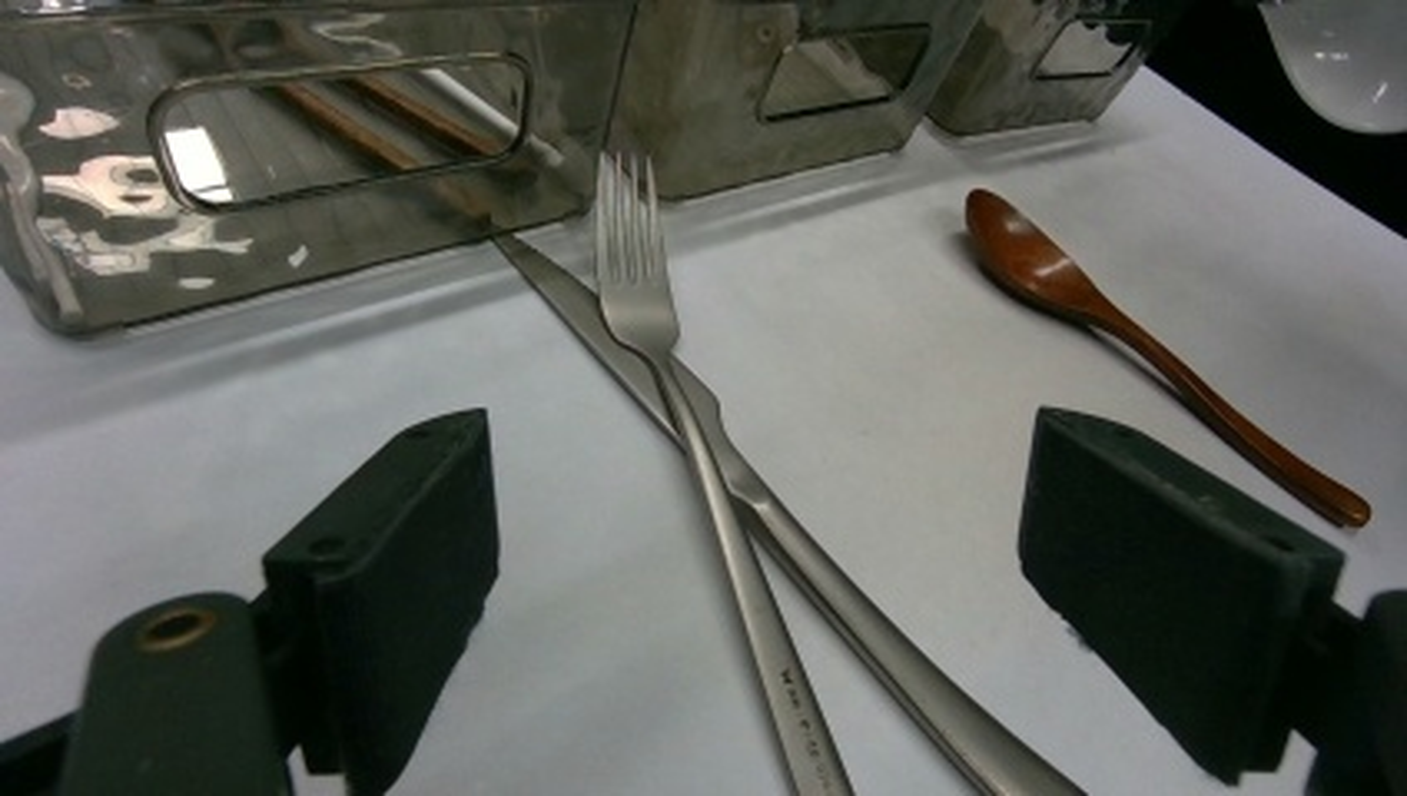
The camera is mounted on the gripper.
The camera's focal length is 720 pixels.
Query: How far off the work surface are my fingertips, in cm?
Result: To bring its tips level with the work surface, the hand must descend 7.1 cm.
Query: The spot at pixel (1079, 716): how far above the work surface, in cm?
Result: Measured up from the work surface, the spot at pixel (1079, 716) is at 0.0 cm.
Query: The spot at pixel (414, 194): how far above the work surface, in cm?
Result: Measured up from the work surface, the spot at pixel (414, 194) is at 2.5 cm.
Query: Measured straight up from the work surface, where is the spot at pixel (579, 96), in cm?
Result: Relative to the work surface, the height of the spot at pixel (579, 96) is 4.8 cm.
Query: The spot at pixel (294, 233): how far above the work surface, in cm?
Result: The spot at pixel (294, 233) is 2.1 cm above the work surface.
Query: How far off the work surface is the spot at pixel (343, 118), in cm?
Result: Relative to the work surface, the height of the spot at pixel (343, 118) is 5.1 cm.
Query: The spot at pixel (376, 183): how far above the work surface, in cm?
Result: Measured up from the work surface, the spot at pixel (376, 183) is at 3.2 cm.
